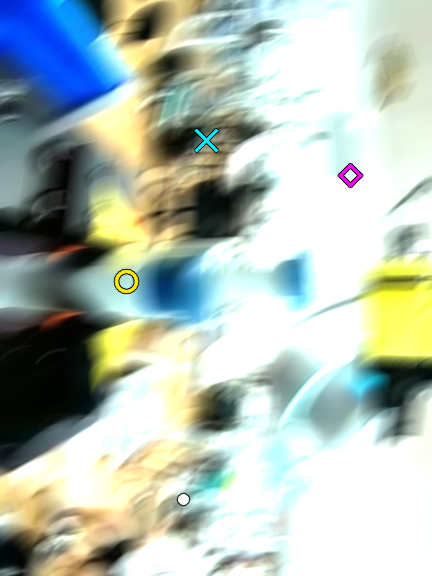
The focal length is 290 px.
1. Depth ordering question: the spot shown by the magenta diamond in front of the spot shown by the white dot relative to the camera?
no
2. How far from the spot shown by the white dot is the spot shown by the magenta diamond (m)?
Estimated: 6.34 m.
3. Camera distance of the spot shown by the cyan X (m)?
Estimated at 2.49 m.
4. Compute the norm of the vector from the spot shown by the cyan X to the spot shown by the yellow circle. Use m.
They're about 2.77 m apart.
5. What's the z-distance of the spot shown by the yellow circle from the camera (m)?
It's roughly 0.08 m from the lens.
